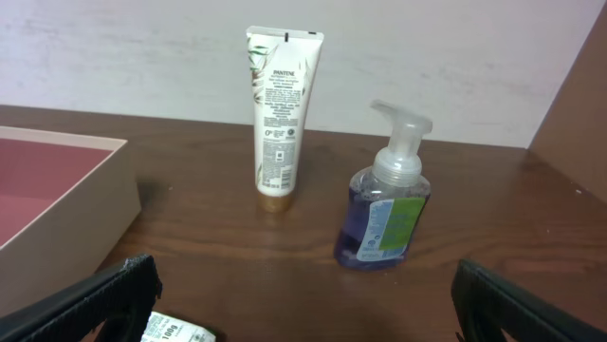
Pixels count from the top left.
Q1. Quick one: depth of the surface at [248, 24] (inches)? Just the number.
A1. 20.5

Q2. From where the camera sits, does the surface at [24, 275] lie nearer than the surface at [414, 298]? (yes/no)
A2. Yes.

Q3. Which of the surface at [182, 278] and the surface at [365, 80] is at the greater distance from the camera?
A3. surface at [365, 80]

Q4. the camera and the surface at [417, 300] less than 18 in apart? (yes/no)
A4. Yes.

